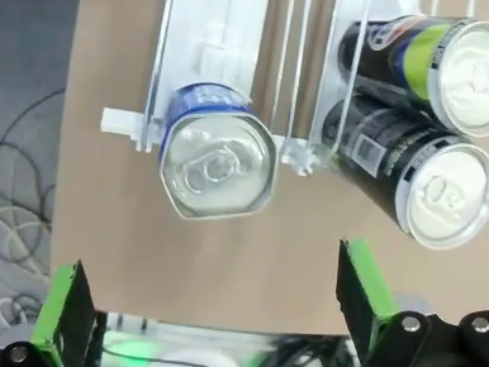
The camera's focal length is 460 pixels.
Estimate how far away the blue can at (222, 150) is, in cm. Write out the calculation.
True size: about 4.7 cm
Opposite edges: (161, 150), (275, 150)
Size in the image = 275 - 161 = 114 px
Distance = focal length * true size / size in the image = 460 * 4.7 / 114 = 19.0 cm
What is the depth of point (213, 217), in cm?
19.3
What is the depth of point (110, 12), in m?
0.312
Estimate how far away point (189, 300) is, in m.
0.366
